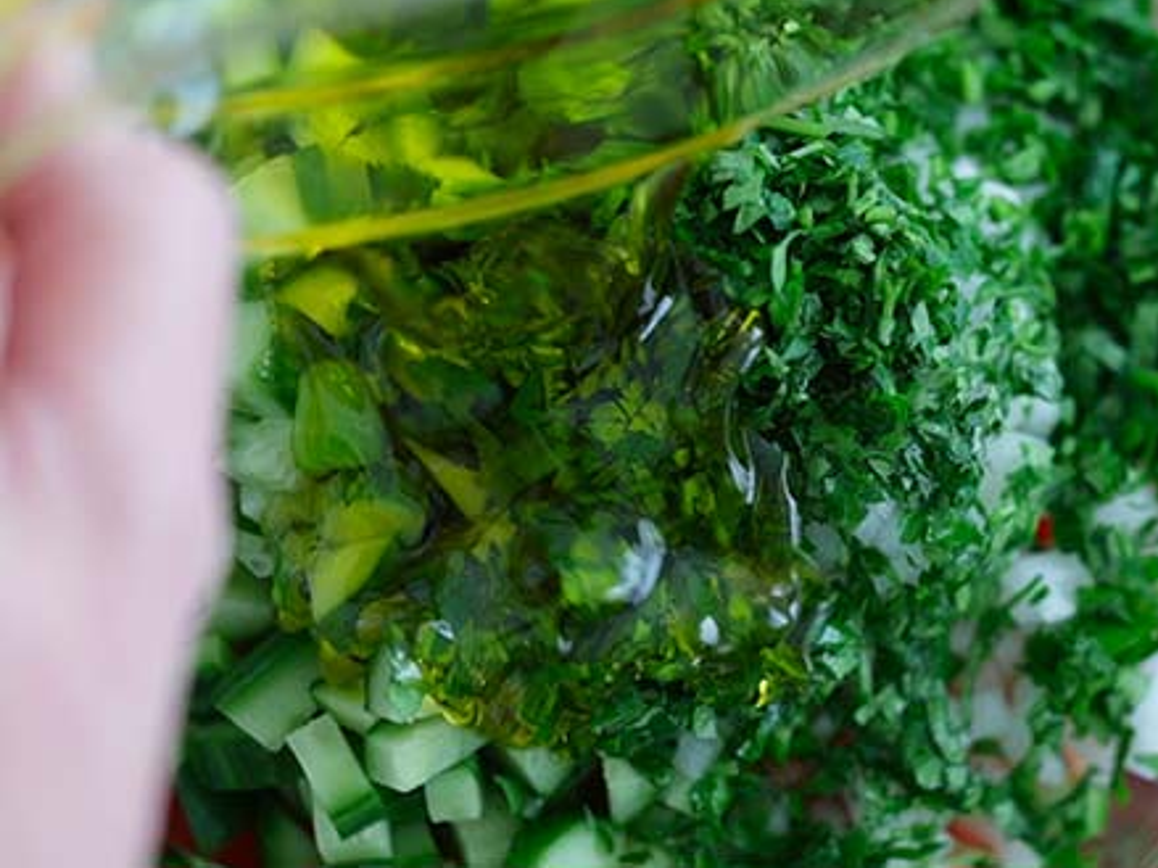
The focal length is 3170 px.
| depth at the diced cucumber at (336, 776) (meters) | 0.43 |
